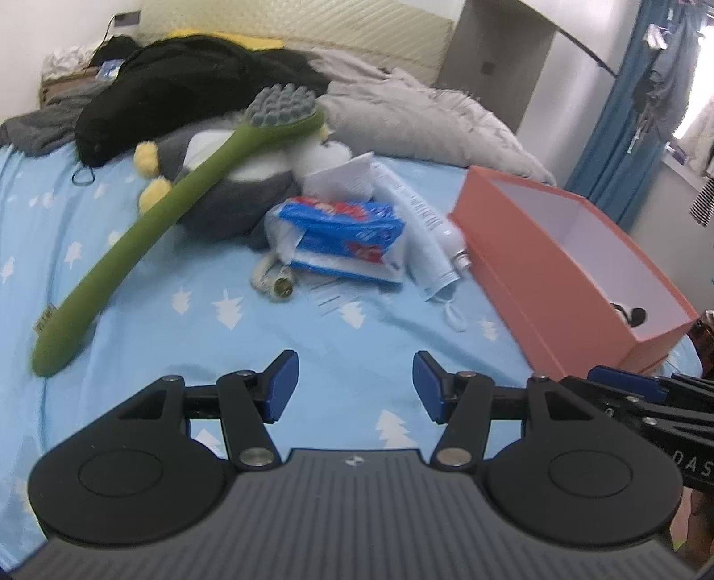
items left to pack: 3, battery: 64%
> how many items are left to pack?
3 items
> depth from camera for the orange box near column 554, row 272
Measure in cm.
It's roughly 31.5 cm from the lens.
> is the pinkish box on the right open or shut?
it's open at the top.
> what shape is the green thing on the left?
it's long and thin, with a wider head at one end.
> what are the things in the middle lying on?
a bed with a light blue tree-print sheet
